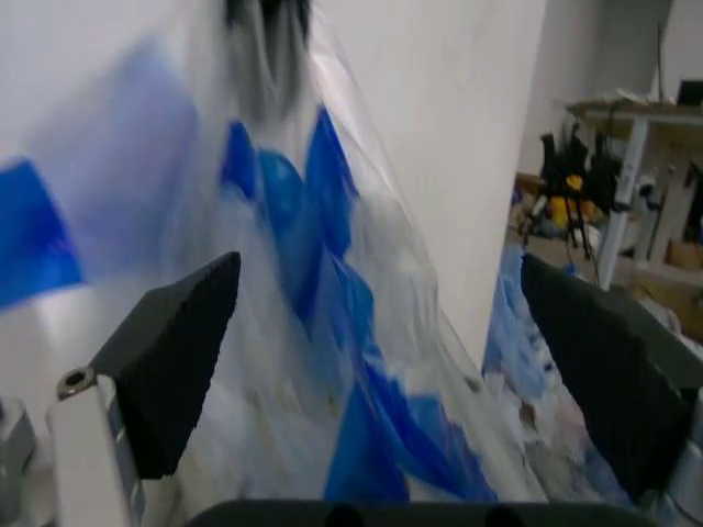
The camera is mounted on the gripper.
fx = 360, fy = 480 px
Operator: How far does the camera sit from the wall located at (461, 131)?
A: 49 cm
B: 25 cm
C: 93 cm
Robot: A
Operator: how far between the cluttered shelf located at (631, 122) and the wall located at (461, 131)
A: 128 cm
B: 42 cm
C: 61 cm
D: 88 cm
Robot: A
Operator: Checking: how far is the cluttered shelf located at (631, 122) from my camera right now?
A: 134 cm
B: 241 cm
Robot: A
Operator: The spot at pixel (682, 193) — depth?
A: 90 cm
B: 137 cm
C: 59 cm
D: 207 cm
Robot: D
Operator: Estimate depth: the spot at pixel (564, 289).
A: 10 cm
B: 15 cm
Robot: A
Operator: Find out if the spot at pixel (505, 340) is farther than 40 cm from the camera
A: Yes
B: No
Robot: A
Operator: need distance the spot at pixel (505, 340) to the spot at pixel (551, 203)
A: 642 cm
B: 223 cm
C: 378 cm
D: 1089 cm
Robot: B
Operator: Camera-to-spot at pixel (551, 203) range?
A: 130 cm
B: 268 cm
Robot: B
